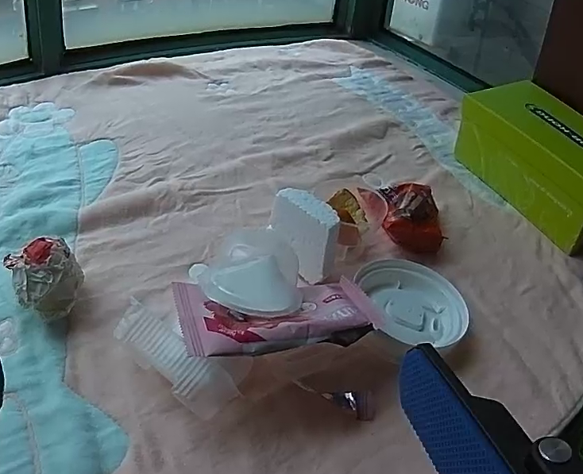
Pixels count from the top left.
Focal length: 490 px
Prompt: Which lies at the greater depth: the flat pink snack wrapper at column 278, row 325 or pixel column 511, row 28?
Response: In terms of distance to the camera, between the flat pink snack wrapper at column 278, row 325 and pixel column 511, row 28 the larger belongs to pixel column 511, row 28.

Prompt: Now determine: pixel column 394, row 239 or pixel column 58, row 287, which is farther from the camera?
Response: Of pixel column 394, row 239 and pixel column 58, row 287, the one farther from the camera is pixel column 394, row 239.

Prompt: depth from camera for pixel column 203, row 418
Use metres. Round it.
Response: The depth of pixel column 203, row 418 is 0.29 m.

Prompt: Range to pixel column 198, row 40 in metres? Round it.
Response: The camera is separated from pixel column 198, row 40 by 0.79 m.

